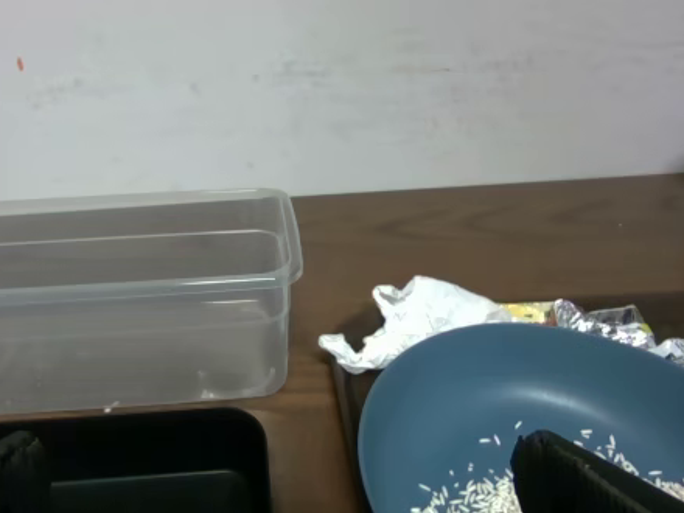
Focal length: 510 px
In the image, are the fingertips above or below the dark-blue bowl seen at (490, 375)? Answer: Below
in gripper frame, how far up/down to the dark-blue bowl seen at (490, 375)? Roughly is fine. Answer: 12 cm down
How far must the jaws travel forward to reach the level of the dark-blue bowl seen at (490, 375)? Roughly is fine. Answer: 18 cm
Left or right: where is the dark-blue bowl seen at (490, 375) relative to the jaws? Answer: Right
